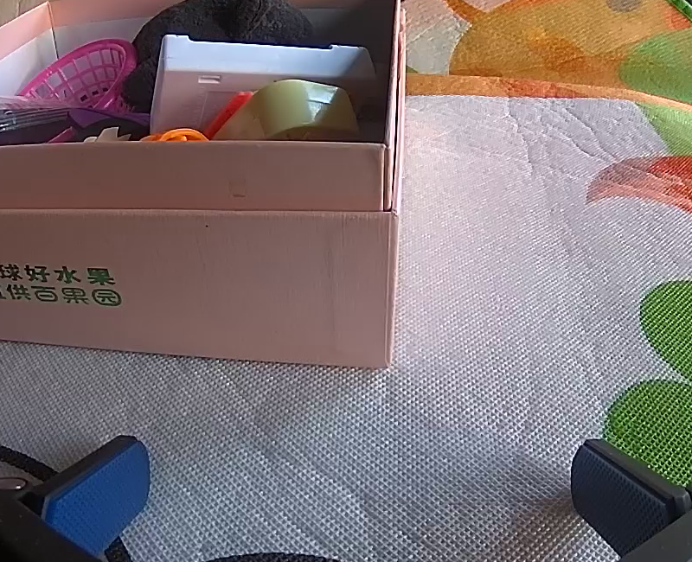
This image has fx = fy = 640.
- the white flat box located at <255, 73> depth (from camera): 20.5 centimeters
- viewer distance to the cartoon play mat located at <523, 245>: 22.8 centimeters
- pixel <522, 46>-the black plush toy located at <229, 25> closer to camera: The black plush toy located at <229, 25>
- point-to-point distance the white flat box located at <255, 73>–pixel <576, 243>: 13.0 centimeters
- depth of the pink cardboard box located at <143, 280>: 16.7 centimeters
